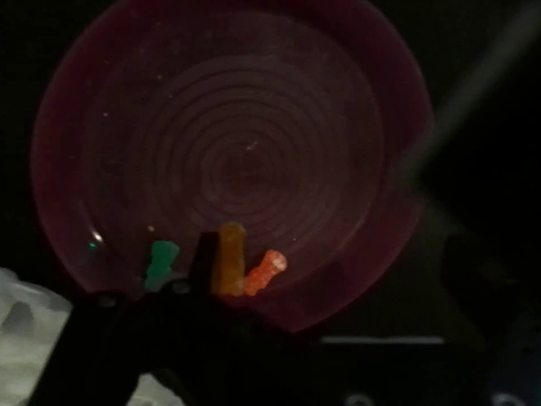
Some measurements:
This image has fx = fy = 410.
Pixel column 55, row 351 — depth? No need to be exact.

About 88mm.

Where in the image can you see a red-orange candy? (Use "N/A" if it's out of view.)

column 267, row 272

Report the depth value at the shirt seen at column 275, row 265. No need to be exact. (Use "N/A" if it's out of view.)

N/A

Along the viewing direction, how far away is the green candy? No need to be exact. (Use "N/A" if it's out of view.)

About 215mm.

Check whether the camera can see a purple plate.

Yes.

